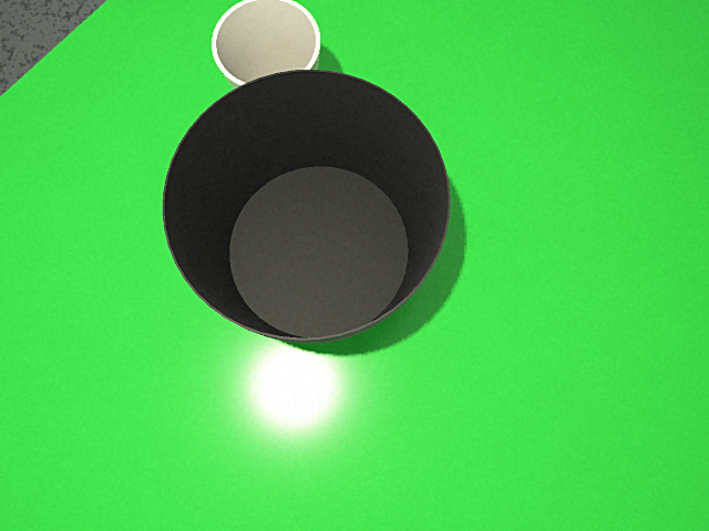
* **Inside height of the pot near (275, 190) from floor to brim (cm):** 11.8cm
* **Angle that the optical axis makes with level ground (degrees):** 76°
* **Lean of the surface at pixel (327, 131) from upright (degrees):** 7°
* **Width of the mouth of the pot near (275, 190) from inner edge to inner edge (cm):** 17.1cm
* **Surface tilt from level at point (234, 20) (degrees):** 82°
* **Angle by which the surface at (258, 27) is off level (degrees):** 83°
